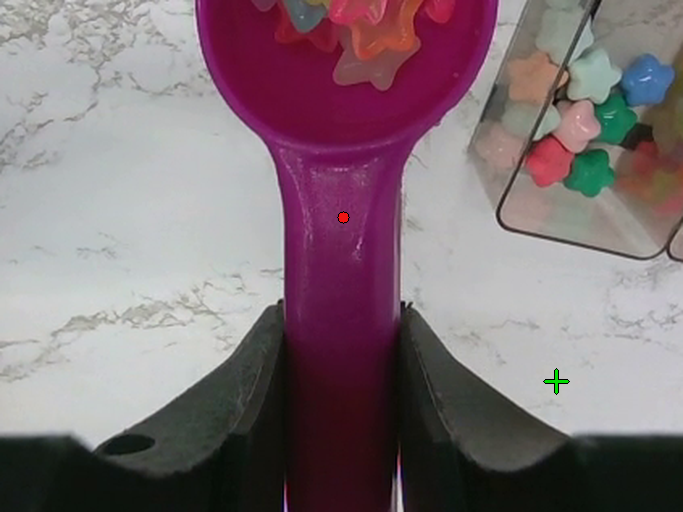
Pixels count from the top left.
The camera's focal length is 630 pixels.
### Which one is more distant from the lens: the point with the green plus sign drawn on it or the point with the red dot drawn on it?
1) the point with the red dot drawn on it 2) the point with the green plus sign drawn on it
2

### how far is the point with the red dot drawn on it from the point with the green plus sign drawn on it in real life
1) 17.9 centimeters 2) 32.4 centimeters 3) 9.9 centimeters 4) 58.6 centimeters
2

